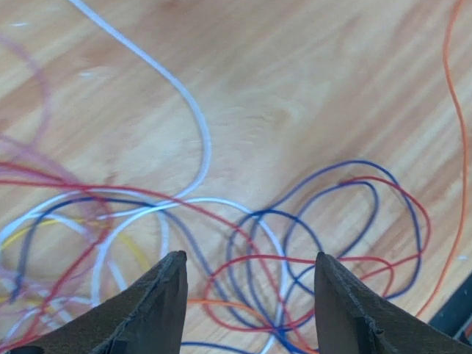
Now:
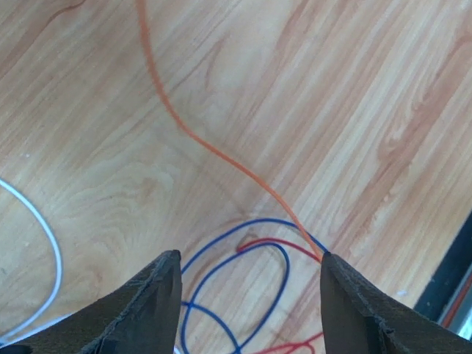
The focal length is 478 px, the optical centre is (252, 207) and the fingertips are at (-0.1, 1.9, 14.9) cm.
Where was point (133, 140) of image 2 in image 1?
[277, 78]
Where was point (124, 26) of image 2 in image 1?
out of view
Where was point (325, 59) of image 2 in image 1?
[430, 51]
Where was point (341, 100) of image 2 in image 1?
[437, 86]
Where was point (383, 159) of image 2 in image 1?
[463, 142]
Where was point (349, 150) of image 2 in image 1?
[438, 126]
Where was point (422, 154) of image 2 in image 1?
out of view
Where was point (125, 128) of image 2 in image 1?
[274, 67]
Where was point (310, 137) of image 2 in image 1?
[409, 108]
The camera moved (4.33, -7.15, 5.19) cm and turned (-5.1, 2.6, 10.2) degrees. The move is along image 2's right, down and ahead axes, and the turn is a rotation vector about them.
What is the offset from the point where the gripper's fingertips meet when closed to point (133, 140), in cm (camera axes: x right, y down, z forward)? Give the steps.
In image 1: (277, 78)
Lens distortion: small
With the camera's turn undone = (277, 78) rotated by (5.1, -2.6, -10.2) degrees = (228, 31)
Shift in y = 31 - 140 = -109 px
Pixels from centre = 31 - 207 = -176 px
Depth = (focal length × move down - pixels from centre × move ahead) / shift = (478 × (-7.15) - (-176) × 5.19) / (-109) = (-3417.7 - (-913.44)) / (-109) = -2504.26 / (-109) = 23.0 cm
Right of the camera = (x - centre x) × depth / focal length = (133 - 252) × 23.0 / 478 = -5.7 cm
Down from the camera = (y - centre y) × depth / focal length = (140 - 207) × 23.0 / 478 = -3.2 cm
From the fingertips = (right, down, depth) - fingertips = (-5.7, -3.2, 23.0) - (-0.1, 1.9, 14.9) = (-5.6, -5.1, 8.1) cm
Is that point where the fingertips would close? no
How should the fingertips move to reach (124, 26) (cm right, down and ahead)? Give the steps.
In image 1: out of view, so can't triangulate
Estimated depth ≈ 22.7 cm
Right of the camera = (x - centre x) × depth / focal length = (124 - 252) × 22.7 / 478 = -6.1 cm
Down from the camera = (y - centre y) × depth / focal length = (26 - 207) × 22.7 / 478 = -8.6 cm
From the fingertips = (right, down, depth) - fingertips = (-6.1, -8.6, 22.7) - (-0.1, 1.9, 14.9) = (-6.0, -10.5, 7.8) cm
Is that point where the fingertips would close? no
